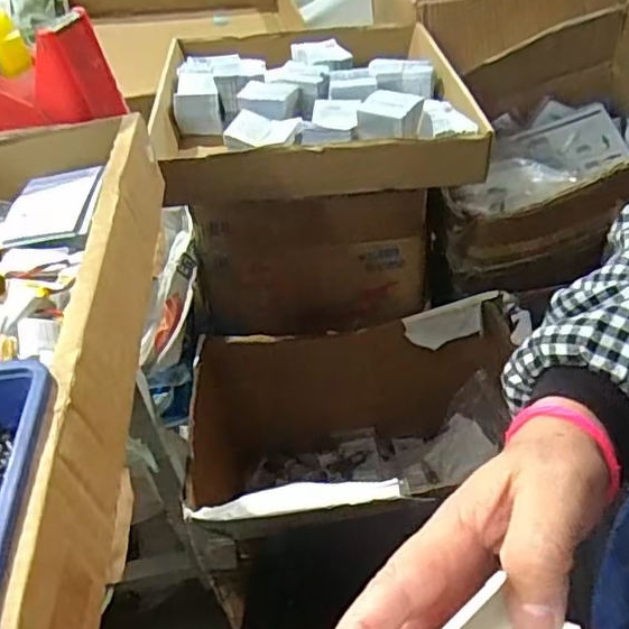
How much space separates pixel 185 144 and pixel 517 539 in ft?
2.345

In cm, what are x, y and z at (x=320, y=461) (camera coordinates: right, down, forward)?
(0.9, 23.0, 102.5)

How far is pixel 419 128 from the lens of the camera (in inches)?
27.98

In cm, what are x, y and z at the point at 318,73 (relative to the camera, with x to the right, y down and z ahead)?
(0.5, -28.7, 78.7)

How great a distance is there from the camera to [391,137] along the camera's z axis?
0.687m

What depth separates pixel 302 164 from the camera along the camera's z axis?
26.84 inches

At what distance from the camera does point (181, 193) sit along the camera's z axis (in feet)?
2.247

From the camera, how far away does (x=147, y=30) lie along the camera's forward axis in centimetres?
121.2

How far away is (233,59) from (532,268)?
483mm

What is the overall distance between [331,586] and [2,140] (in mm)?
487

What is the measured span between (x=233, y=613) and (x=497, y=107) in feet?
2.679

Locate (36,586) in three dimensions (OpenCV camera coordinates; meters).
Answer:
(-0.086, 0.085, 0.204)

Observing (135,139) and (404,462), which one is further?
(404,462)

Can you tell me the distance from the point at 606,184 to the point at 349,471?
545mm

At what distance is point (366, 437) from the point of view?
1.066 m

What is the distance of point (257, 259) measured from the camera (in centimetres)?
87.4

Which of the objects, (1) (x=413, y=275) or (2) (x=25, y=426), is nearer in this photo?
(2) (x=25, y=426)

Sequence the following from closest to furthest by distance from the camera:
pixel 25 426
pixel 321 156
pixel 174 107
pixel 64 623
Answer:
pixel 64 623
pixel 25 426
pixel 321 156
pixel 174 107

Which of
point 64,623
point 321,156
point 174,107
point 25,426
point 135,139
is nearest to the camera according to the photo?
point 64,623

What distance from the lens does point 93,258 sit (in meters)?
0.318

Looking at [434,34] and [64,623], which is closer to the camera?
[64,623]

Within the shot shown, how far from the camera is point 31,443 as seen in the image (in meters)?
0.239

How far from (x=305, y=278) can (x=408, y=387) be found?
0.261 metres
